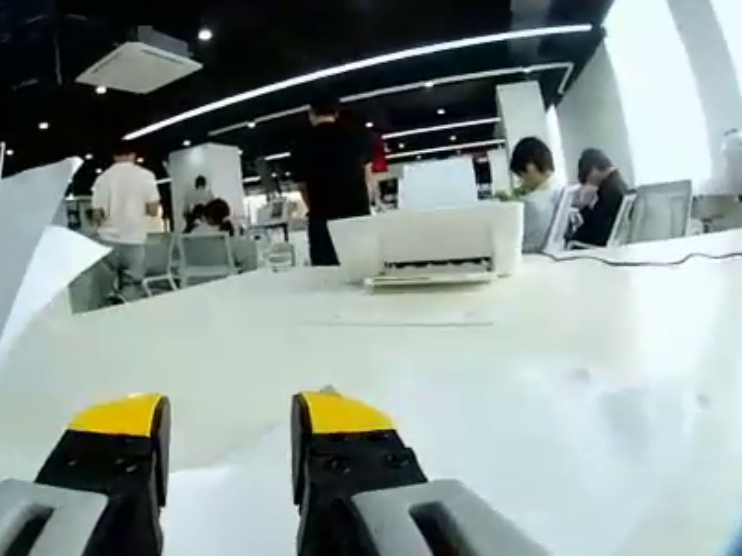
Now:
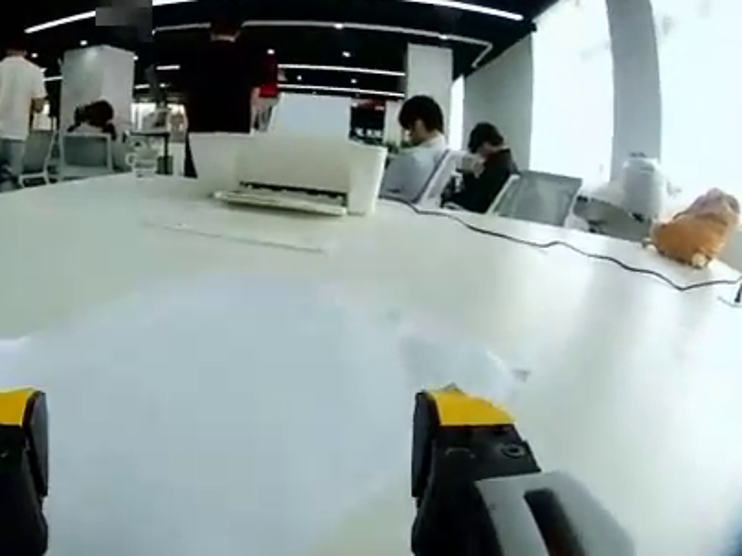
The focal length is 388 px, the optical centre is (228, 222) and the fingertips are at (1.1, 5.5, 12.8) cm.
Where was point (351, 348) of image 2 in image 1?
[554, 420]
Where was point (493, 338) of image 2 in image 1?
[671, 372]
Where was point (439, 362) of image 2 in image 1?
[636, 414]
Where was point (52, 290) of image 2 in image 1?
[230, 406]
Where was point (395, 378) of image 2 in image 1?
[600, 446]
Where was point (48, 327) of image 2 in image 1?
[240, 448]
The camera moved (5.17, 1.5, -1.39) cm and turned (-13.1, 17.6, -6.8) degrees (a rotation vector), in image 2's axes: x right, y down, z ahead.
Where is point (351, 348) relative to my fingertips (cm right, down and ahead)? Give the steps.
Same point in image 1: (554, 420)
Lens distortion: too large to triangulate
Depth by eye ≈ 25.9 cm
Right of the camera ≈ 8.8 cm
Down from the camera ≈ 9.1 cm
Offset = (right, down, depth) - fingertips = (8.8, 9.1, 25.9) - (1.1, 5.5, 12.8) = (7.7, 3.6, 13.1) cm
Is that point where the fingertips would close? no
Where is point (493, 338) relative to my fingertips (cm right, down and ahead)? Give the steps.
Same point in image 1: (671, 372)
Lens distortion: too large to triangulate
Depth by eye ≈ 26.1 cm
Right of the camera ≈ 22.3 cm
Down from the camera ≈ 9.8 cm
Offset = (right, down, depth) - fingertips = (22.3, 9.8, 26.1) - (1.1, 5.5, 12.8) = (21.2, 4.3, 13.3) cm
Is that point where the fingertips would close? no
